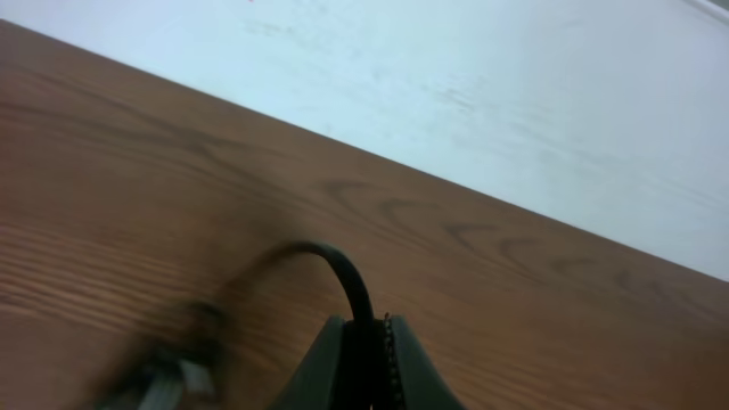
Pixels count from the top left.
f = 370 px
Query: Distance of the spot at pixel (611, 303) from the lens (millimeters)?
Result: 605
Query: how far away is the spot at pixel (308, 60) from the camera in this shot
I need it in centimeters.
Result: 49
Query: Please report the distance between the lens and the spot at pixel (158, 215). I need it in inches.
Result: 17
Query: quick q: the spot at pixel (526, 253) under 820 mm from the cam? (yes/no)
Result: yes
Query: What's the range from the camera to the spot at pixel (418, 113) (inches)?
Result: 21
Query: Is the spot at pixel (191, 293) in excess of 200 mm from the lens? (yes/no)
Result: yes
